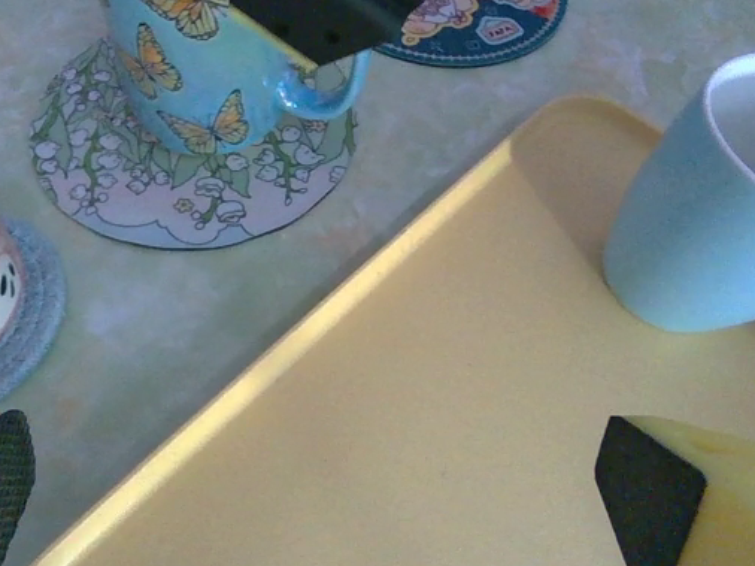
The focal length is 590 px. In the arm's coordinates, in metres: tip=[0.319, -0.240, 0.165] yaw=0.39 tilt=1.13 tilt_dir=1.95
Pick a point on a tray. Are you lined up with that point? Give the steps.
Tray: at (414, 436)
Going straight down, the gripper lands at: (303, 535)
Offset right in the picture ≈ 0.044 m
Offset up in the picture ≈ 0.036 m
Picture right, in the arm's axes = (cos(yaw), sin(yaw)) = (cos(0.39), sin(0.39)) = (0.925, 0.380)
Picture up, in the arm's axes = (-sin(yaw), cos(yaw)) = (-0.380, 0.925)
Move = offset right · picture right + offset up · picture up = 0.044 · (0.925, 0.380) + 0.036 · (-0.380, 0.925) = (0.027, 0.050) m
Target = tip + move = (0.319, -0.240) + (0.027, 0.050) = (0.346, -0.190) m
Length of the move = √(0.027² + 0.050²) = 0.057 m
Lined up (within 0.02 m)? 0.057 ≥ 0.02, so no
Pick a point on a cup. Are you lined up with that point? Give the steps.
Cup: at (696, 242)
Going straight down, the gripper lands at: (303, 535)
Offset right in the picture ≈ 0.141 m
Offset up in the picture ≈ 0.089 m
Picture right, in the arm's axes = (cos(yaw), sin(yaw)) = (cos(0.39), sin(0.39)) = (0.925, 0.380)
Picture up, in the arm's axes = (-sin(yaw), cos(yaw)) = (-0.380, 0.925)
Move = offset right · picture right + offset up · picture up = 0.141 · (0.925, 0.380) + 0.089 · (-0.380, 0.925) = (0.097, 0.136) m
Target = tip + move = (0.319, -0.240) + (0.097, 0.136) = (0.416, -0.104) m
Length of the move = √(0.097² + 0.136²) = 0.167 m
Lined up (within 0.02 m)? 0.167 ≥ 0.02, so no
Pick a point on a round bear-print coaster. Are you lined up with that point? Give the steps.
Round bear-print coaster: at (496, 0)
Going straight down, the gripper lands at: (303, 535)
Offset right in the picture ≈ 0.126 m
Offset up in the picture ≈ 0.328 m
Picture right, in the arm's axes = (cos(yaw), sin(yaw)) = (cos(0.39), sin(0.39)) = (0.925, 0.380)
Picture up, in the arm's axes = (-sin(yaw), cos(yaw)) = (-0.380, 0.925)
Move = offset right · picture right + offset up · picture up = 0.126 · (0.925, 0.380) + 0.328 · (-0.380, 0.925) = (-0.008, 0.351) m
Target = tip + move = (0.319, -0.240) + (-0.008, 0.351) = (0.311, 0.111) m
Length of the move = √((-0.008)² + 0.351²) = 0.351 m
Lined up (within 0.02 m)? 0.351 ≥ 0.02, so no
